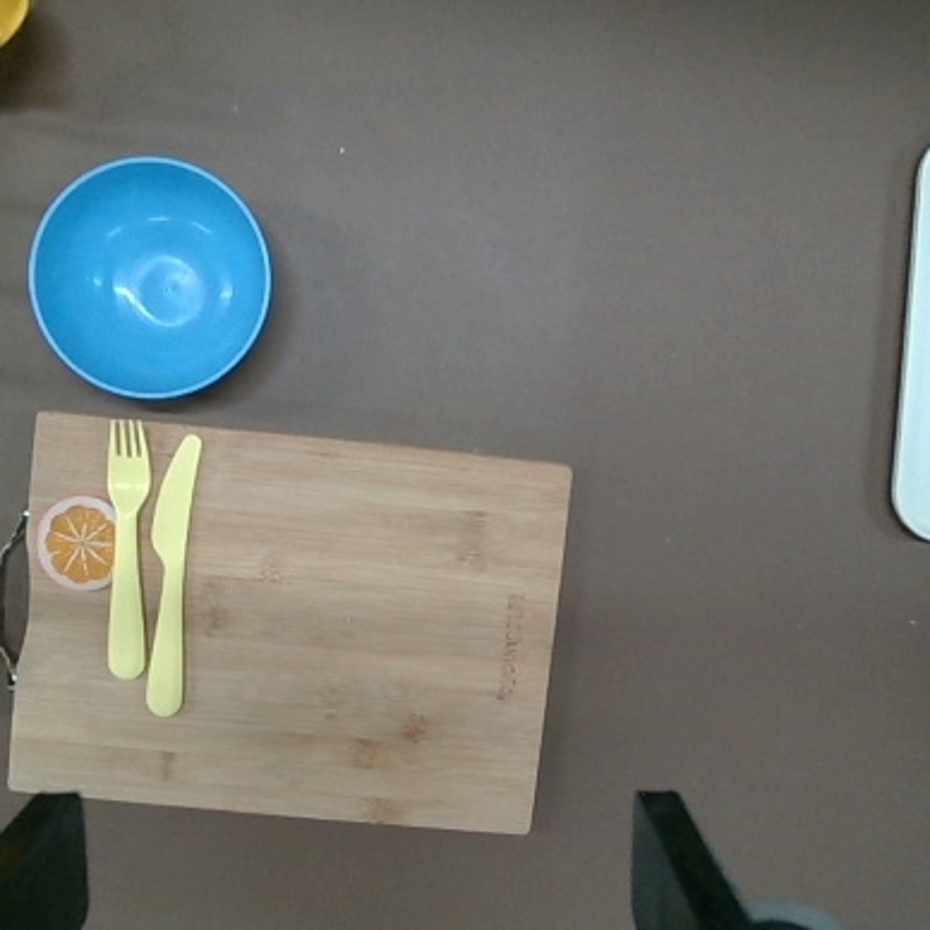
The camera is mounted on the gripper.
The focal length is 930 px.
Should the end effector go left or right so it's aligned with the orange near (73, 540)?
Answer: I'd say left.
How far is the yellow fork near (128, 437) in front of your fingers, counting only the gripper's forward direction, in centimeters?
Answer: 40.2 cm more.
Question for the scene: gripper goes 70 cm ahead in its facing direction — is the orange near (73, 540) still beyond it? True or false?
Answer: false
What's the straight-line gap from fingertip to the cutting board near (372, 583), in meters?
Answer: About 0.413 m from the cutting board near (372, 583).
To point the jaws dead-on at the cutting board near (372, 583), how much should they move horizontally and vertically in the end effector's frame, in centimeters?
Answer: Go 2.0 cm left and 5.0 cm down.
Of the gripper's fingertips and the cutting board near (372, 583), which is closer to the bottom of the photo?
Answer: The gripper's fingertips are closer to the bottom edge than the cutting board near (372, 583).
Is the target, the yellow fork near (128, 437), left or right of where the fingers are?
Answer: Going by the photo, left.
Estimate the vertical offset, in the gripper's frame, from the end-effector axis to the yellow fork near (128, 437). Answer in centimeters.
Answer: Go 4.1 cm up.
